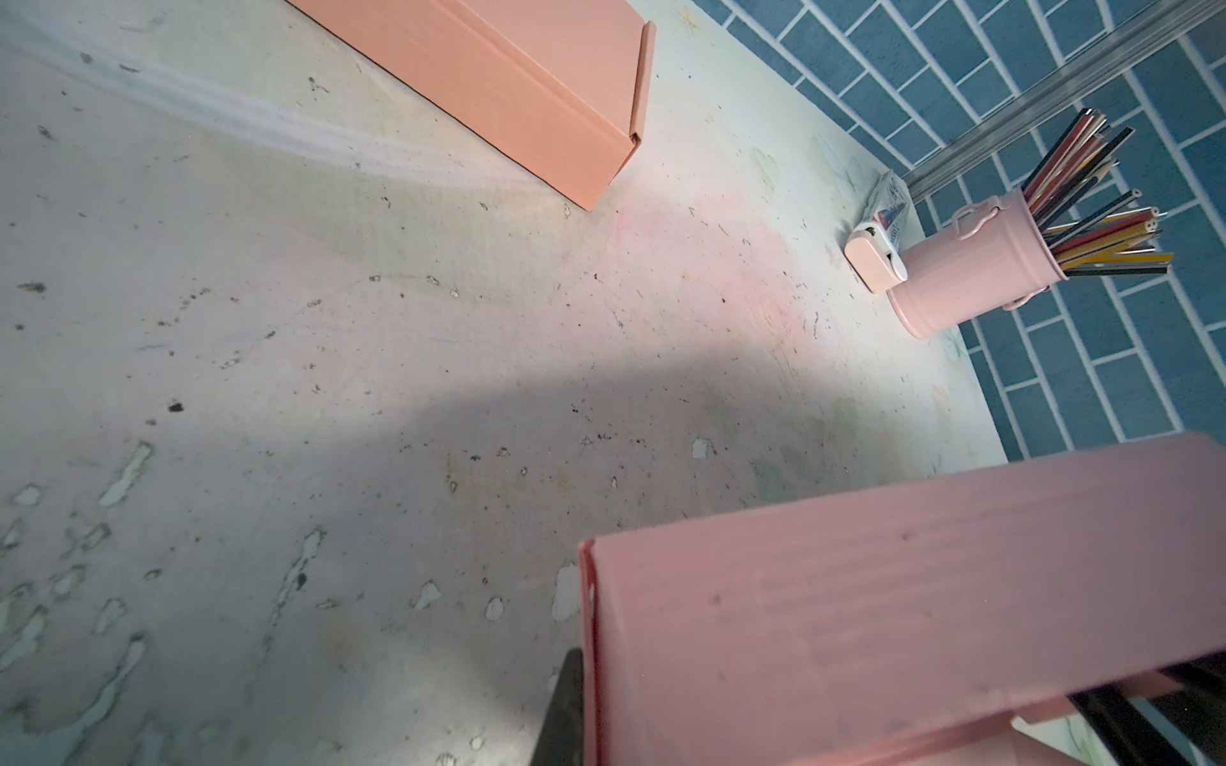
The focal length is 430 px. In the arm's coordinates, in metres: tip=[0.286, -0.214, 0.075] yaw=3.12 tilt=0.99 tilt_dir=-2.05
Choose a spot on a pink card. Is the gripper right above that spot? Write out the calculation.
Pink card: pixel (862, 630)
Going straight down, the gripper lands at: (592, 668)
Error right in the picture ≈ 0.018 m
Error up in the picture ≈ 0.007 m
Picture right, in the arm's axes = (cos(yaw), sin(yaw)) = (cos(3.12), sin(3.12)) = (-1.000, 0.022)
Picture up, in the arm's axes = (-sin(yaw), cos(yaw)) = (-0.022, -1.000)
Move = error right × picture right + error up × picture up = 0.018 × (-1.000, 0.022) + 0.007 × (-0.022, -1.000) = (-0.018, -0.007) m
Goal = tip + move = (0.286, -0.214) + (-0.018, -0.007) = (0.268, -0.221) m
Distance to move = √((-0.018)² + (-0.007)²) = 0.019 m
Lined up (within 0.02 m)? 0.019 < 0.02, so yes
